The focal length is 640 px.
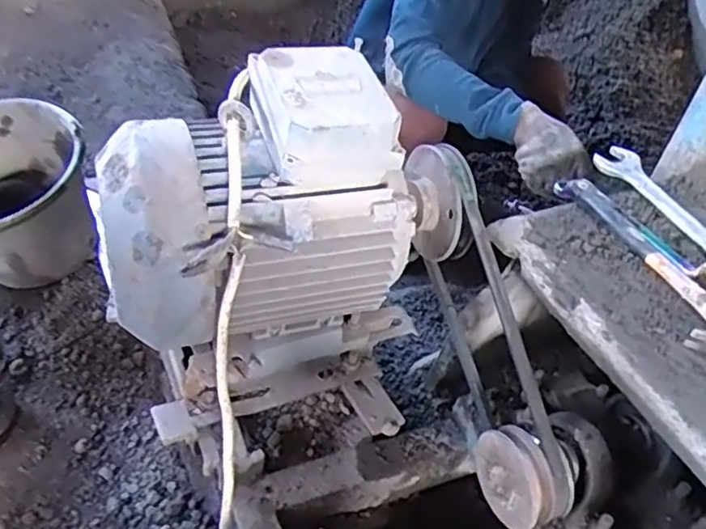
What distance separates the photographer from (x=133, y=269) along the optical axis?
21.81 inches

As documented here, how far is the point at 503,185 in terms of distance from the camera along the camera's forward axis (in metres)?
1.766

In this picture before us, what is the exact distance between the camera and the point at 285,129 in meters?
0.563

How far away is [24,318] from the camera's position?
103.8cm

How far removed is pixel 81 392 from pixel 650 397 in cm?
78.0

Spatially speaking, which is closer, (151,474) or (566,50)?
(151,474)

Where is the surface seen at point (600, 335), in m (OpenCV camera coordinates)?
(0.245, 0.070, 0.632)

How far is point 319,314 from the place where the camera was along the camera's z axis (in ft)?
2.245

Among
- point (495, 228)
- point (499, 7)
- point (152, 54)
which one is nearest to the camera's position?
point (495, 228)

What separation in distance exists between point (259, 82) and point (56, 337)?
63.7cm

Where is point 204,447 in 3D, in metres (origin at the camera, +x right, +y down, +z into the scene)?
(-0.168, 0.208, 0.723)

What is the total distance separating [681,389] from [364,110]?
388 mm

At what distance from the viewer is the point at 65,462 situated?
0.869 metres

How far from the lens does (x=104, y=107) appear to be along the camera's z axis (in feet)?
4.644

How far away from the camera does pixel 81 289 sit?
107.5 cm

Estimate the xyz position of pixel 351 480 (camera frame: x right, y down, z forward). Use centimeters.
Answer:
(-0.1, 25.4, 74.8)

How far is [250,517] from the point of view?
708mm

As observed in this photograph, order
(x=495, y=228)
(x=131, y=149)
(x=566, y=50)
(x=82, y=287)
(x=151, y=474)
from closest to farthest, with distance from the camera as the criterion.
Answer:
(x=131, y=149) → (x=495, y=228) → (x=151, y=474) → (x=82, y=287) → (x=566, y=50)

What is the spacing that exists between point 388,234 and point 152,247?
0.753 ft

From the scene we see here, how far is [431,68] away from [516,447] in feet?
2.259

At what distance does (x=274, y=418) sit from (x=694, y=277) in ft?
1.663

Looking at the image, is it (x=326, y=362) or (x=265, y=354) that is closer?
(x=265, y=354)

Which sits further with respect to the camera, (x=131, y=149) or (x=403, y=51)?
(x=403, y=51)
